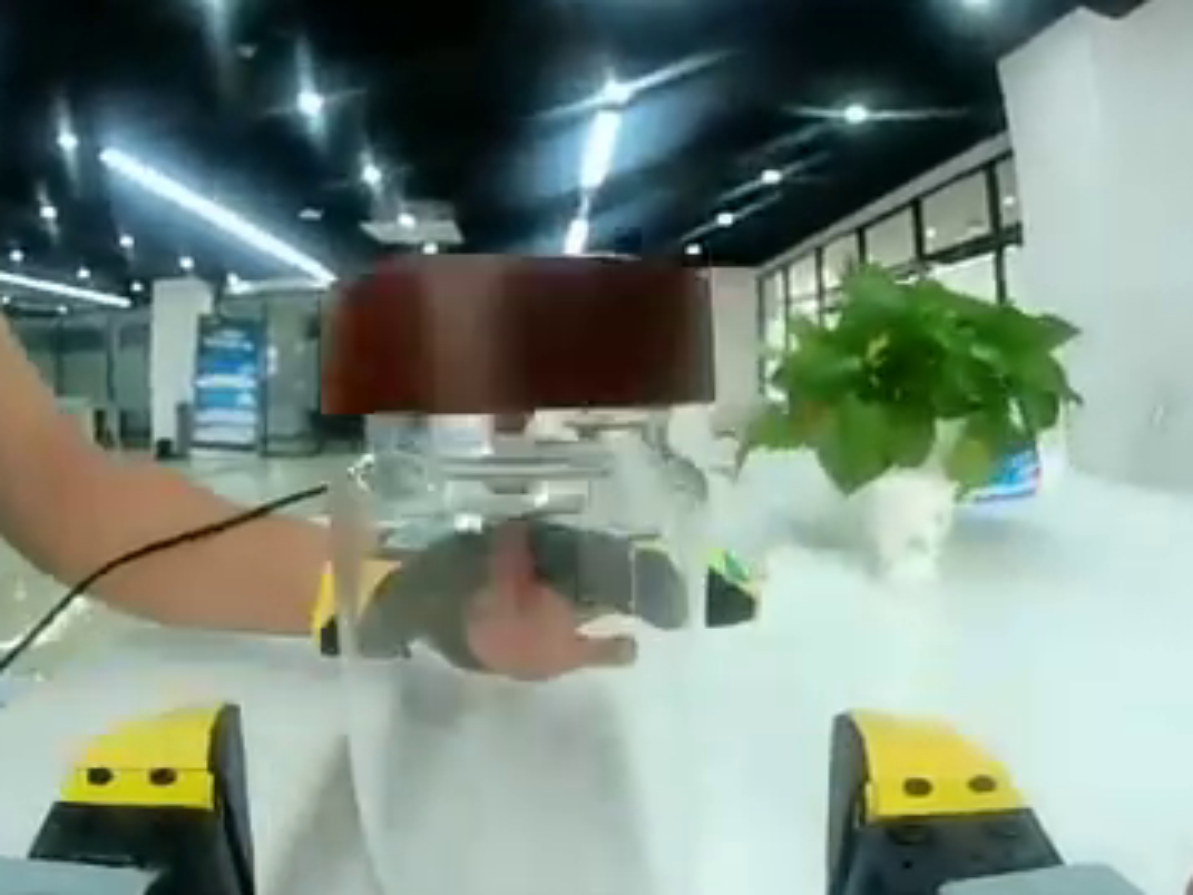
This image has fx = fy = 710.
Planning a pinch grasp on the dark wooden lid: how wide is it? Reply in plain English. Maybe 2.3cm.
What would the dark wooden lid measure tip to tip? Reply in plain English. Looks like 6.6cm.
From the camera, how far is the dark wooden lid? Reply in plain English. The dark wooden lid sits about 10.6cm away.
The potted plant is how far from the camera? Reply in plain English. Roughly 59.1cm.
